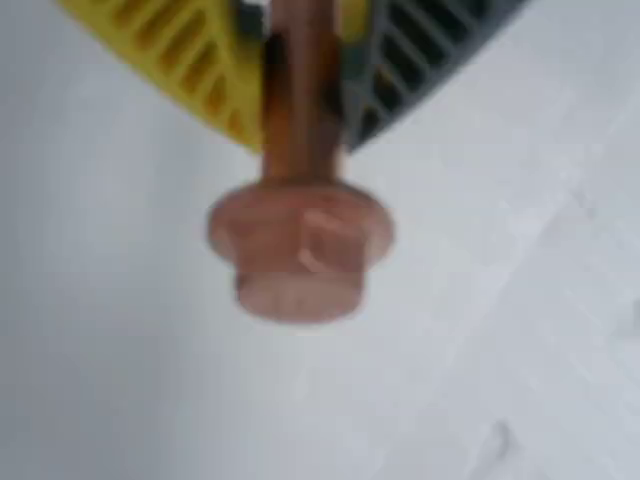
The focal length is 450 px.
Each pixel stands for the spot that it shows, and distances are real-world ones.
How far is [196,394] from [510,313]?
0.14 metres

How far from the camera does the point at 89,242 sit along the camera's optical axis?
18.1 cm

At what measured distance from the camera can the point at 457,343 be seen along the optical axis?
0.20 m

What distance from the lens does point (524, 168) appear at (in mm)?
181

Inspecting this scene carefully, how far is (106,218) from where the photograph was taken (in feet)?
0.59

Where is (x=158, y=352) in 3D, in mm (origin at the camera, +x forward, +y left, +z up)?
(193, 64, -50)

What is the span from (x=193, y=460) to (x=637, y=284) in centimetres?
20.9

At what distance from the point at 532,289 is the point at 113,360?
180 millimetres

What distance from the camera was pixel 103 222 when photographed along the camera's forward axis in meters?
0.18

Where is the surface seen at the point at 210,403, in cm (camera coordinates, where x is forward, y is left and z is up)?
(20.0, 4.3, -7.4)

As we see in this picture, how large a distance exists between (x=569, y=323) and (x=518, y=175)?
70 millimetres

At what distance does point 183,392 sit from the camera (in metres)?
0.20

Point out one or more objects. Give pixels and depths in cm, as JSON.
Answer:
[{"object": "white sheet", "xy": [120, 379], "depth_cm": 19.5}]

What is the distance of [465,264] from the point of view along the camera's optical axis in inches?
7.47

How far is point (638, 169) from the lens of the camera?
0.18 metres
